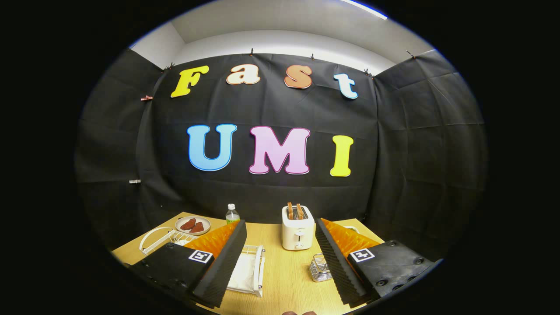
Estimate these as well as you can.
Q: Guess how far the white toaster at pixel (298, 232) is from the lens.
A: About 47.4 cm.
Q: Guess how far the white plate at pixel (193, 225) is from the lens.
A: About 57.5 cm.
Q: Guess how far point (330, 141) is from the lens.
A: About 88.1 cm.
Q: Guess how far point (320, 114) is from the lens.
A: About 86.2 cm.
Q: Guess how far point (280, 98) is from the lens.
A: About 82.3 cm.
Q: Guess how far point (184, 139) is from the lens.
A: About 75.1 cm.
